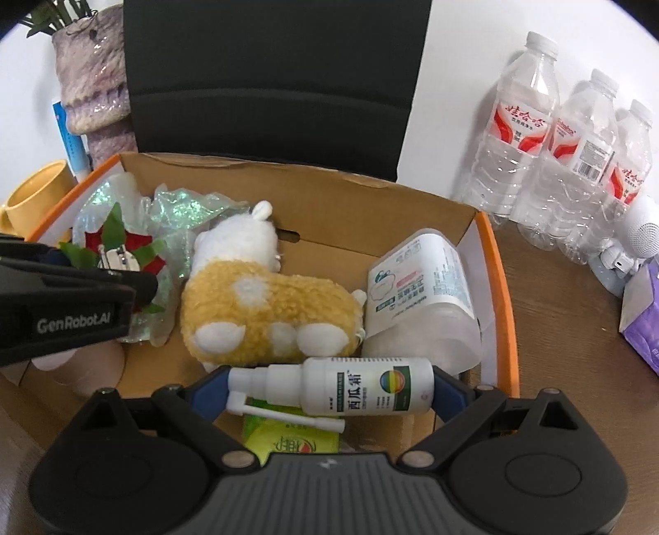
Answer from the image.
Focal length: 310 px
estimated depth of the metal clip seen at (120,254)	14 centimetres.
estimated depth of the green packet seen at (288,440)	14 centimetres.
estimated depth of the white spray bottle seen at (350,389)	12 centimetres.
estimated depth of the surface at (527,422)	6 centimetres.
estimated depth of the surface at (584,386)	19 centimetres.
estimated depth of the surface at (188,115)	20 centimetres.
